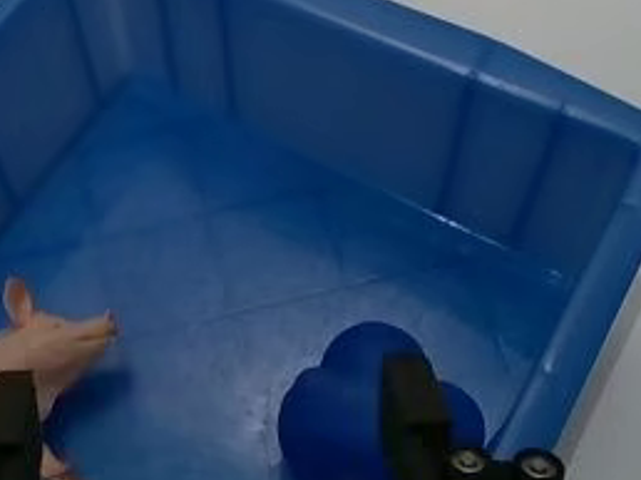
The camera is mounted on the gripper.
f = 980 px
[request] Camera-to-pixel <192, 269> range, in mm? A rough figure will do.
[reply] 299 mm
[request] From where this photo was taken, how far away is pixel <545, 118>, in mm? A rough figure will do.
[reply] 250 mm
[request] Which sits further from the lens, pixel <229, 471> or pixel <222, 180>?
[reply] pixel <222, 180>
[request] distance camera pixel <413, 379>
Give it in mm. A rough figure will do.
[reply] 170 mm
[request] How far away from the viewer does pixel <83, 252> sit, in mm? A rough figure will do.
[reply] 300 mm
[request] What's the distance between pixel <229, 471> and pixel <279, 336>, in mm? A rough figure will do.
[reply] 42 mm
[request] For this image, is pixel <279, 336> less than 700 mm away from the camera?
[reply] yes
